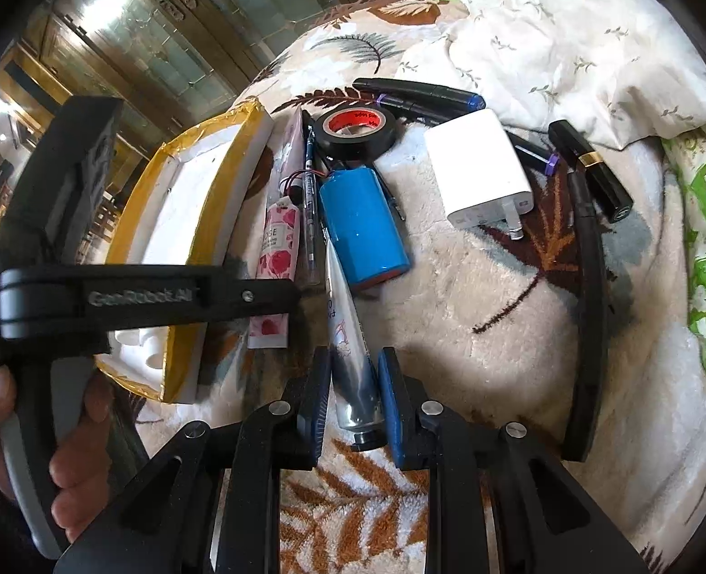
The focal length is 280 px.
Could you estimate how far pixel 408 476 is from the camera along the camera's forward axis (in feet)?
0.351

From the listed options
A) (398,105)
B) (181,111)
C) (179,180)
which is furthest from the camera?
(181,111)

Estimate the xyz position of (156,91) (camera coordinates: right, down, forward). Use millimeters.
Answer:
(-1314, -1309, 1169)

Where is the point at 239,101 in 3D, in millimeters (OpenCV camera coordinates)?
(-187, -307, 362)

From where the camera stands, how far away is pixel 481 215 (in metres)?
0.128

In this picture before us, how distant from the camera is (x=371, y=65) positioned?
241 millimetres

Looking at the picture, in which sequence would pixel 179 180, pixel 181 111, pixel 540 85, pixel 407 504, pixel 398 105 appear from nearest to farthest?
pixel 407 504, pixel 540 85, pixel 398 105, pixel 179 180, pixel 181 111

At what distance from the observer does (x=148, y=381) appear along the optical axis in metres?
0.194

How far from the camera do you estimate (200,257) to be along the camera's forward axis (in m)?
0.184

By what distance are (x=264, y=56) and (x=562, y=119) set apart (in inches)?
55.33

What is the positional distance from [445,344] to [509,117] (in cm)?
15.9

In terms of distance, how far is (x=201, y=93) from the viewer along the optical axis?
1.210 meters

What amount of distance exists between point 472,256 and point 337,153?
11.7 cm

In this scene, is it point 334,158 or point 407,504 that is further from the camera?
point 334,158

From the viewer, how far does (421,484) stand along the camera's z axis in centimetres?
10.1

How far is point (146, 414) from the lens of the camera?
0.620 ft

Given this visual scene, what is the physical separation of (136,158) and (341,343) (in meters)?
2.951

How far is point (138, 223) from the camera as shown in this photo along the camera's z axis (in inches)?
10.91

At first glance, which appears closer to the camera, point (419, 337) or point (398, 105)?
point (419, 337)

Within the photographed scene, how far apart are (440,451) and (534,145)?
0.557 feet

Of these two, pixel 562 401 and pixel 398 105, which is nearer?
pixel 562 401

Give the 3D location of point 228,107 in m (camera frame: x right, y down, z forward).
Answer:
(-0.747, -1.078, 1.314)

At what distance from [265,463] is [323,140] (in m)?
0.190
